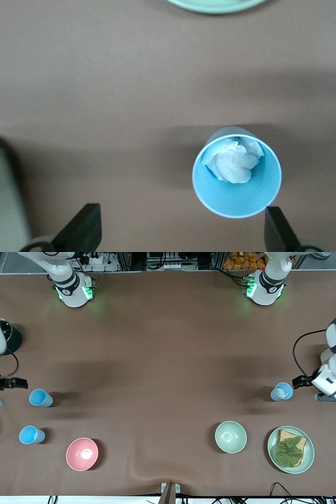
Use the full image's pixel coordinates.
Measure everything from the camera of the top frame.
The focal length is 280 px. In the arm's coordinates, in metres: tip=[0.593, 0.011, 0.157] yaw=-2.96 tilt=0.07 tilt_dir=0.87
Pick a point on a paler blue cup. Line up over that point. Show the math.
Paler blue cup: pixel (237, 199)
Where the gripper would land: (196, 166)
Offset right in the picture ≈ 0.040 m
Offset up in the picture ≈ -0.037 m
Picture right, in the arm's axes = (cos(yaw), sin(yaw)) = (cos(-2.96), sin(-2.96)) = (-0.984, -0.181)
Picture up, in the arm's axes = (-sin(yaw), cos(yaw)) = (0.181, -0.984)
Move = offset right * picture right + offset up * picture up = 0.040 * (-0.984, -0.181) + (-0.037) * (0.181, -0.984) = (-0.046, 0.029) m
Goal = tip + move = (0.593, 0.011) + (-0.046, 0.029) = (0.547, 0.040) m
Length of the move = sqrt((-0.046)^2 + 0.029^2) = 0.054 m
Lined up to begin with (within 0.02 m)? 0.054 >= 0.02, so no
